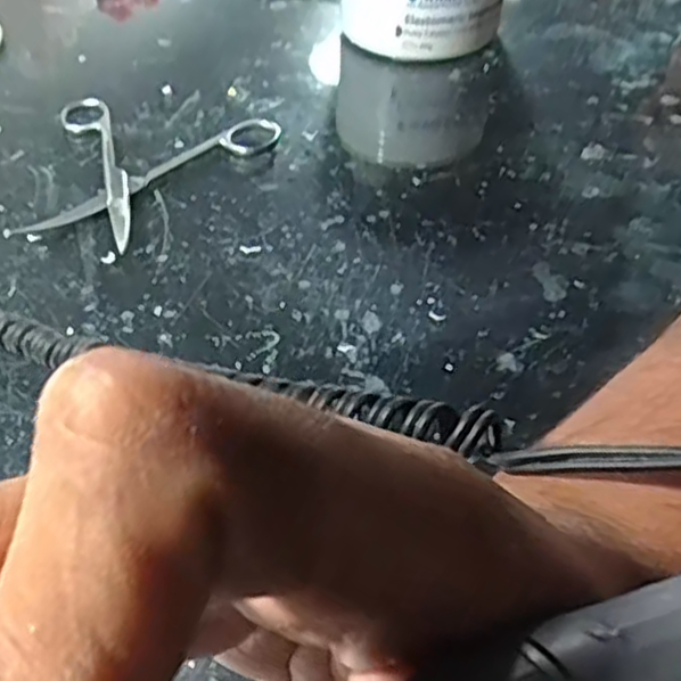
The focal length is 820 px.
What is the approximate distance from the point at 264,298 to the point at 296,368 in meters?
0.04

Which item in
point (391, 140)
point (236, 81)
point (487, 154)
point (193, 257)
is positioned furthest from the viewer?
point (391, 140)

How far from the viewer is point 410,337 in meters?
0.31

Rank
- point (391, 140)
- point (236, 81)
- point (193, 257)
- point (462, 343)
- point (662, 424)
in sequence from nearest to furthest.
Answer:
point (662, 424) → point (462, 343) → point (193, 257) → point (236, 81) → point (391, 140)

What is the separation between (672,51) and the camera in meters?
0.47

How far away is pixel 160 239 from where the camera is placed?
34.7cm

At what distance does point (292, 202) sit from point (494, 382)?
130mm

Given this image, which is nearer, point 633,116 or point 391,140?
point 633,116

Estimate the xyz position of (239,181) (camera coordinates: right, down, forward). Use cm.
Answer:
(-4.7, -7.3, 37.9)

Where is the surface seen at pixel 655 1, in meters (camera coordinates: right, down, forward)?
(0.185, -0.201, 0.518)

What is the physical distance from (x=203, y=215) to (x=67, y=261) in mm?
62

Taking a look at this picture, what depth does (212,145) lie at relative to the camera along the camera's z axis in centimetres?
39.7

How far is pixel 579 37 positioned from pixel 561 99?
0.237ft

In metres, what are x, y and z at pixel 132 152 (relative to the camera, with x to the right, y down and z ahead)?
(-0.102, -0.092, 0.398)

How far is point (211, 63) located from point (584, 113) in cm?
19.9

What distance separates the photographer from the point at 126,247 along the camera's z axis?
0.34m

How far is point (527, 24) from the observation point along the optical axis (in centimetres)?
49.2

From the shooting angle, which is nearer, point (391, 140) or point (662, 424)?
point (662, 424)

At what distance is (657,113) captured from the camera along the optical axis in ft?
1.38

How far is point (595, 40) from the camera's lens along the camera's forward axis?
0.48m

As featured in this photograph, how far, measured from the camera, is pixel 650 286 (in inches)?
12.97

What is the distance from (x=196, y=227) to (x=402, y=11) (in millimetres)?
179
